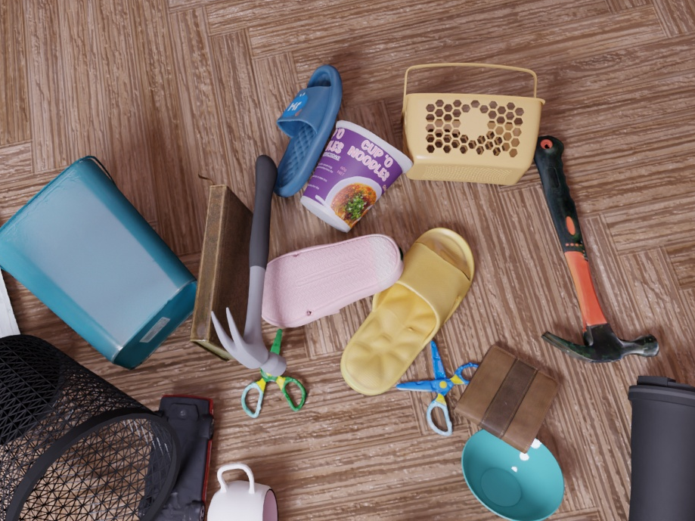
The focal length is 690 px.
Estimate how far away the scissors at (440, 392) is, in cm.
91.9
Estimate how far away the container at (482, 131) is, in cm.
97.7
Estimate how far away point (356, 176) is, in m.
0.915
